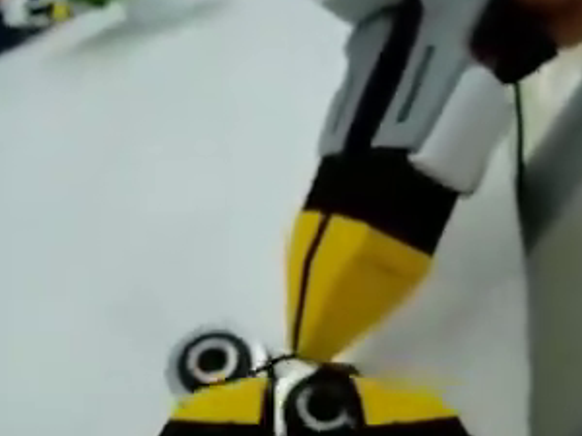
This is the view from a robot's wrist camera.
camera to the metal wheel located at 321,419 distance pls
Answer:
0.136 metres.
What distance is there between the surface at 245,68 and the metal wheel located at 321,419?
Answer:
0.406 metres.
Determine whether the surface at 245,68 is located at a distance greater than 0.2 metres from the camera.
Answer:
Yes.
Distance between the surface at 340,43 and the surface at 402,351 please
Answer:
0.428 metres.
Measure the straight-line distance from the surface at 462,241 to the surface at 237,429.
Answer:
0.173 metres.
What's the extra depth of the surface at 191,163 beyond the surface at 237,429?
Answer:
0.222 metres.
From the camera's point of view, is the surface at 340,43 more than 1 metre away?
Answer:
No.
